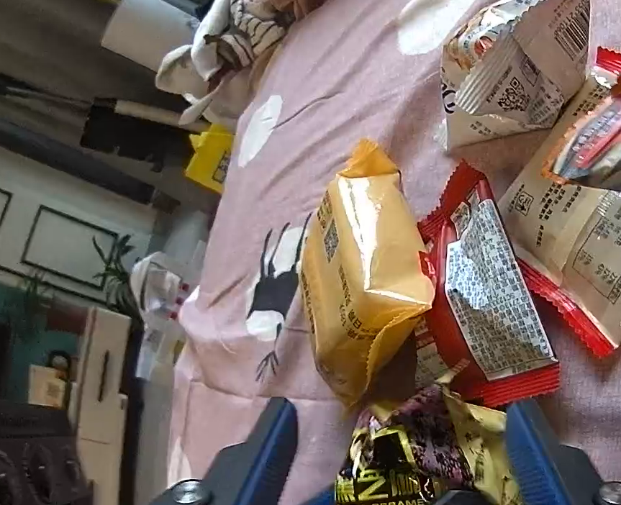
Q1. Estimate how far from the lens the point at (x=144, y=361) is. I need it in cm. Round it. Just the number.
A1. 87

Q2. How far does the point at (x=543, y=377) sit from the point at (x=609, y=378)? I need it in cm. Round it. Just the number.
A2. 2

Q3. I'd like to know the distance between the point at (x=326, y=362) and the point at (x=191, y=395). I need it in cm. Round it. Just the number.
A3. 19

